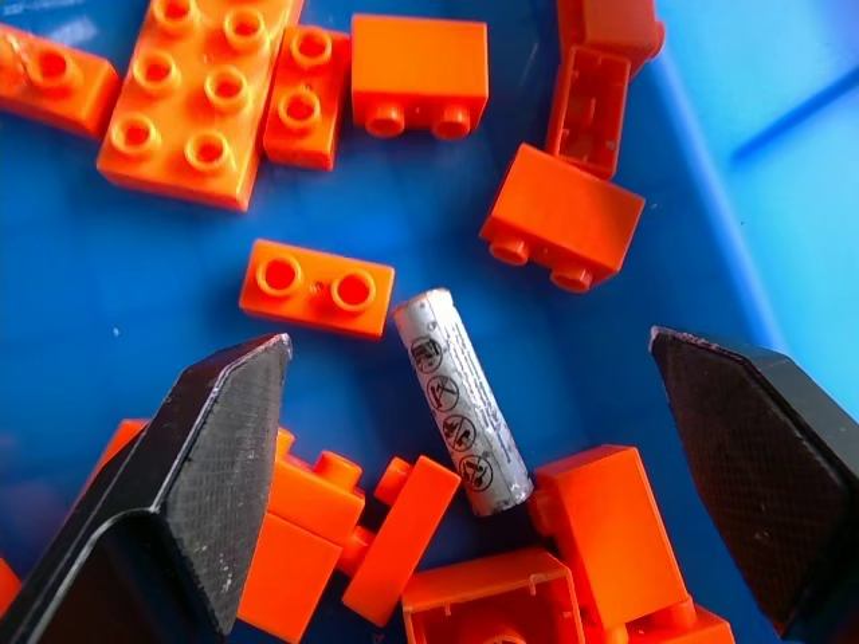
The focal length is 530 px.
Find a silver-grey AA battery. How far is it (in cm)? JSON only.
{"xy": [475, 432], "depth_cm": 11.2}
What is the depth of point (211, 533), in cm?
6.6
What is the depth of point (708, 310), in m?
0.125
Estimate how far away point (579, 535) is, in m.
0.107
